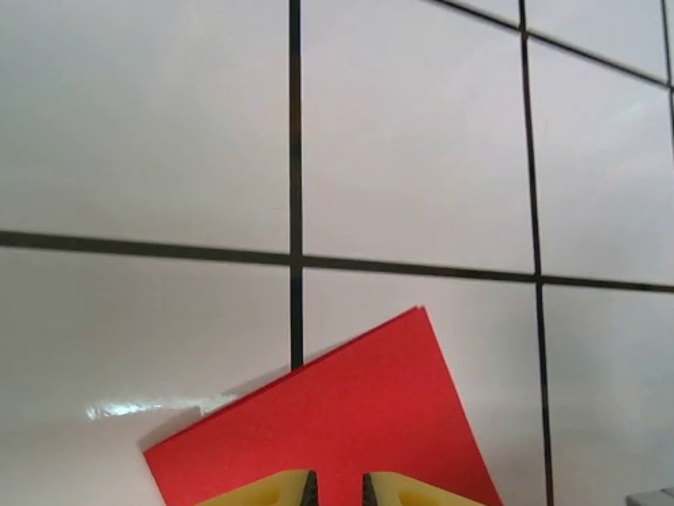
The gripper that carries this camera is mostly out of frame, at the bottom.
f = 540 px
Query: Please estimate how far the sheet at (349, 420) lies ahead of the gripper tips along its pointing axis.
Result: 58 mm
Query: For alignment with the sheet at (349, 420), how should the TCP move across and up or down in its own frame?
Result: right 3 mm and down 31 mm
